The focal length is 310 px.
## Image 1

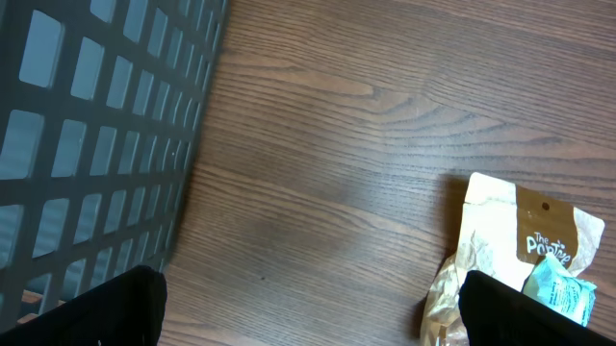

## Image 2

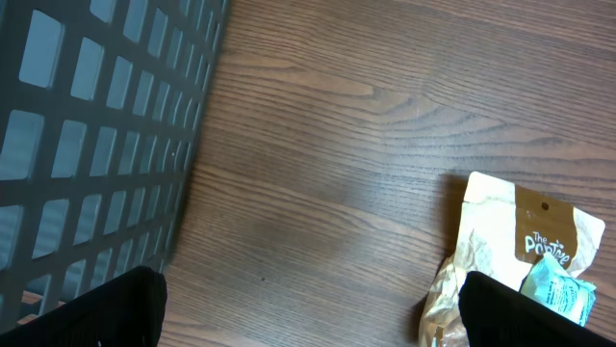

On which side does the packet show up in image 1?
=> Right.
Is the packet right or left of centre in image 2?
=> Right.
